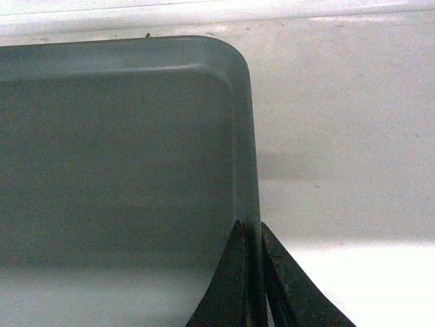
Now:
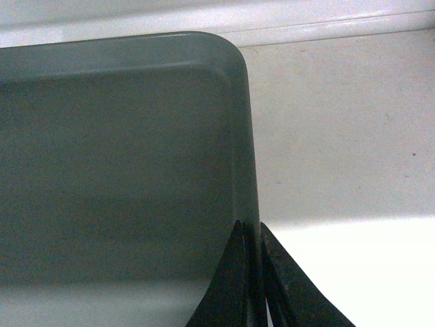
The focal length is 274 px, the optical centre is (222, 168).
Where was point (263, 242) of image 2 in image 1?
on the gripper
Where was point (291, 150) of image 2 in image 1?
[327, 146]
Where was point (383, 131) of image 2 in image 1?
out of view
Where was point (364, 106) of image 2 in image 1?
[423, 95]
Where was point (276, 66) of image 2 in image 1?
[307, 42]
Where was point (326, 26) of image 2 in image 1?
out of view
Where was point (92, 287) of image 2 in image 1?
out of view
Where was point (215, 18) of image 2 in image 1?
out of view
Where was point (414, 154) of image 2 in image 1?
out of view
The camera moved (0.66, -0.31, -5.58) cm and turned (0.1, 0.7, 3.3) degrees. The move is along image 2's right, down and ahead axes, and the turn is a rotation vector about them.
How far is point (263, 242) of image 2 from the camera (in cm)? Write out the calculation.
In image 1: it moves with the camera, so can't triangulate
Depth by eye ≈ 8.6 cm
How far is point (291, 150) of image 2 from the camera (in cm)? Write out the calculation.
In image 1: (327, 146)
Lens distortion: small
Without the rotation = (327, 146) rotated by (-0.1, -0.7, -3.3) degrees = (322, 141)
Parallax in x = 322 - 291 = 31 px
Pixels from centre = 322 - 222 = 100 px
Depth = (focal length × move right - pixels from centre × move ahead) / parallax = (274 × 0.66 - 100 × (-5.58)) / 31 = (180.84 - (-558)) / 31 = 738.84 / 31 = 23.8 cm
